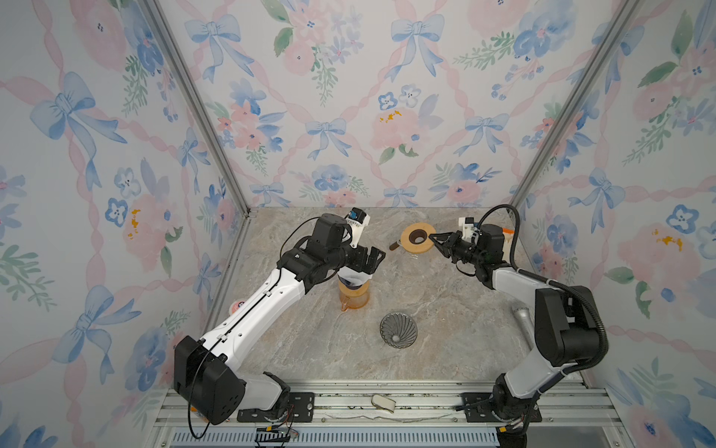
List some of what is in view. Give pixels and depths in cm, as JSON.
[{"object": "grey ribbed glass dripper", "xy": [398, 329], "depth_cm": 85.8}, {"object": "orange glass carafe", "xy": [351, 296], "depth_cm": 87.0}, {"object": "white small block on rail", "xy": [382, 402], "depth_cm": 74.1}]
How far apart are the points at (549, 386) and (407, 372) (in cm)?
36.4
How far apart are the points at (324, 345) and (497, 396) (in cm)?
48.5
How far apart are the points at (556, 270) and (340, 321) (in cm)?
78.1
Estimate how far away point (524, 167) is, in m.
1.108
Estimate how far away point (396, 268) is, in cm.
104.1
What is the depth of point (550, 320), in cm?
48.6
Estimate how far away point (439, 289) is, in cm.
98.6
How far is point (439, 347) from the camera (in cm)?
85.9
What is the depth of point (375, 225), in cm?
117.9
